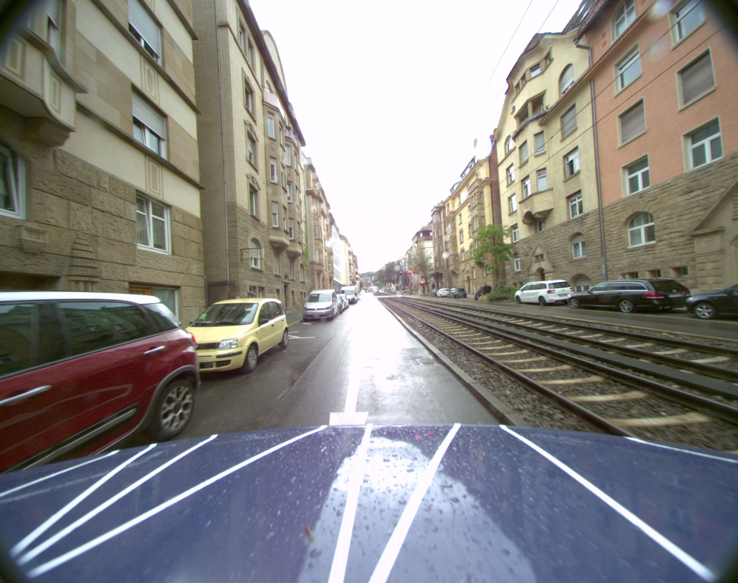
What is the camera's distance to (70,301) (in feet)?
19.2

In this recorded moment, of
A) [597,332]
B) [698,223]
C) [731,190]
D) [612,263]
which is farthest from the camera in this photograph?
[612,263]

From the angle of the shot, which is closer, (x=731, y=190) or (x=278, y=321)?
(x=278, y=321)

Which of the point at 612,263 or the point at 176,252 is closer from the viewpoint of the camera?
the point at 176,252

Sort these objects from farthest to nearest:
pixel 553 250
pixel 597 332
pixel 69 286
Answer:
pixel 553 250 → pixel 597 332 → pixel 69 286

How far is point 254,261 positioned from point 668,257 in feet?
72.9

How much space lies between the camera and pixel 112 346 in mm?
2512

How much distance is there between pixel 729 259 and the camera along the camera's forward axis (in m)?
11.6

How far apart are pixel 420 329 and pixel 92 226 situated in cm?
1074

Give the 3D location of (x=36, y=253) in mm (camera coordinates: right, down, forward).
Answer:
(-6788, -826, 5275)

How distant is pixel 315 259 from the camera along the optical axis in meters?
33.1

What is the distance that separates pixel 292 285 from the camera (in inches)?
895

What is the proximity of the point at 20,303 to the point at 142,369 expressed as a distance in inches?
227

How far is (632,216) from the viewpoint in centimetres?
1578

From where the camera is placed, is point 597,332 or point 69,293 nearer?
point 69,293

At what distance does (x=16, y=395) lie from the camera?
5.68 ft

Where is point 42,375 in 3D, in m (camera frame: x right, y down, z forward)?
(-2.32, 0.58, 1.83)

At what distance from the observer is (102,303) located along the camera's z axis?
21.8 feet

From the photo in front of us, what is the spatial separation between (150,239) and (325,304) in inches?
328

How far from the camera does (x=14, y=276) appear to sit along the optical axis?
5.01 m

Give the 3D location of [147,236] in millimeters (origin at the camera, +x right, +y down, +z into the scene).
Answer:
(-7172, -1850, 8329)

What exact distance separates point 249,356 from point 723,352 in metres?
9.89

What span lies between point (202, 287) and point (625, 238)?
23775 millimetres
